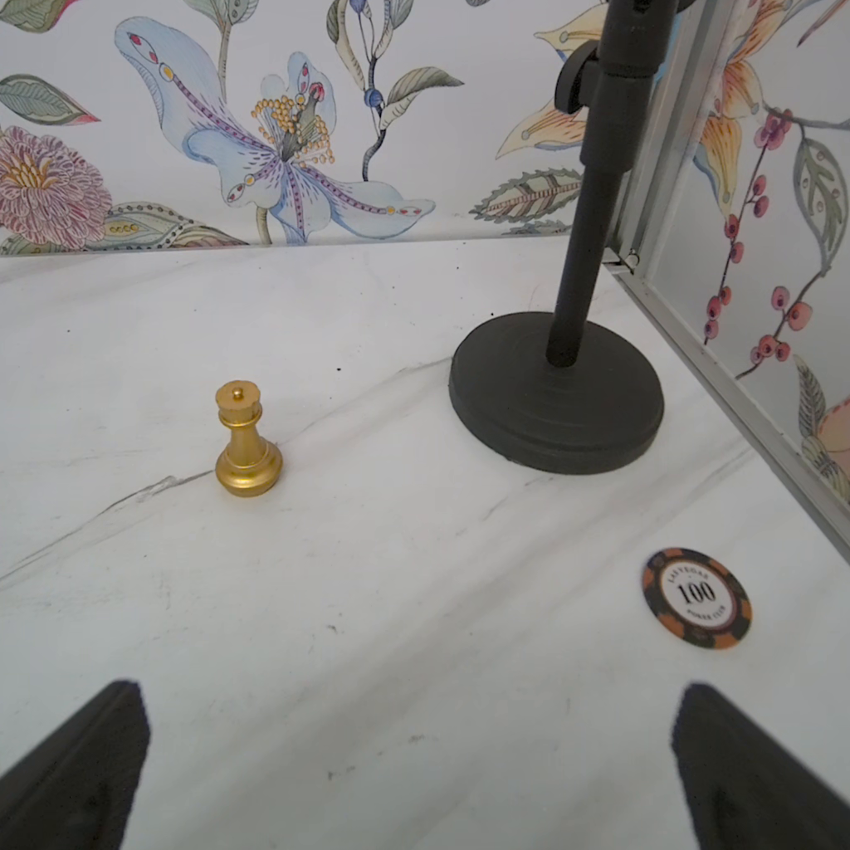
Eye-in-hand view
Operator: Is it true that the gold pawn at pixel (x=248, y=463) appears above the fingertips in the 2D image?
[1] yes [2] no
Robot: 1
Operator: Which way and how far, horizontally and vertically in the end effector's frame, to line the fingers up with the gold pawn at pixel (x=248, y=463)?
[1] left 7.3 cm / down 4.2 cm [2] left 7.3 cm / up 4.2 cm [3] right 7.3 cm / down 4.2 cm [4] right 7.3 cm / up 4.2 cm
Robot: 1
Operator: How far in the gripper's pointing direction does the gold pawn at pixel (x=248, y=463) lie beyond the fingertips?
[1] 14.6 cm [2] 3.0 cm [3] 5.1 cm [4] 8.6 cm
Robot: 1
